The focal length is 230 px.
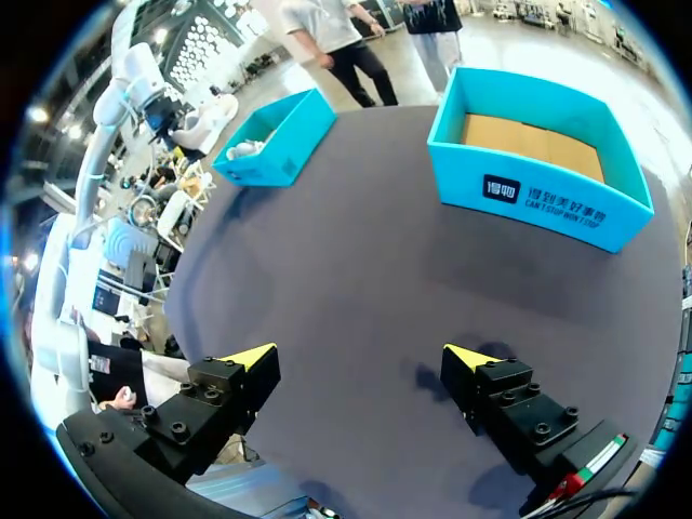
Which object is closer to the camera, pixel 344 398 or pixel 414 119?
pixel 344 398

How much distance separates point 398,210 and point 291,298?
0.275m

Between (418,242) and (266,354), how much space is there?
1.076ft

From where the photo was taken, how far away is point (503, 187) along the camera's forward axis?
0.265 metres

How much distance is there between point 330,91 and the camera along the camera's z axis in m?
2.481

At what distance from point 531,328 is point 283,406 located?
1.496 ft

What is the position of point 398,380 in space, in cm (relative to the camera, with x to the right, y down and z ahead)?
(5.6, 17.3, 31.2)

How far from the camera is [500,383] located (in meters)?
0.061

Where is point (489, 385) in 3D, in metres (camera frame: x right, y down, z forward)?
(0.044, 0.041, 0.061)

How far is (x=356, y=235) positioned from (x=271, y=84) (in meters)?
6.108

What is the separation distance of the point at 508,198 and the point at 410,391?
1.070ft

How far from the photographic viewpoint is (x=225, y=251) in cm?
62.2

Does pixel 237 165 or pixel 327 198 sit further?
pixel 237 165

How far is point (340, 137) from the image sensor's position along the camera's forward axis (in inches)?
22.83

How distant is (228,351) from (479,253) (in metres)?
0.594

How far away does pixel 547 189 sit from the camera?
0.706ft

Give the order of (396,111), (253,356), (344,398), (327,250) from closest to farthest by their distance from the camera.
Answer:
(253,356), (344,398), (327,250), (396,111)

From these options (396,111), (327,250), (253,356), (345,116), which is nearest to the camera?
(253,356)

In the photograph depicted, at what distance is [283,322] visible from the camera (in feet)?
1.425

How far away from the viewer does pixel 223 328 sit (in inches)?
20.17

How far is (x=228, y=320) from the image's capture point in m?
0.511

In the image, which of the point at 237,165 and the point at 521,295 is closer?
the point at 521,295

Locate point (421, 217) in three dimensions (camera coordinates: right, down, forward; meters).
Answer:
(0.107, -0.086, 0.391)
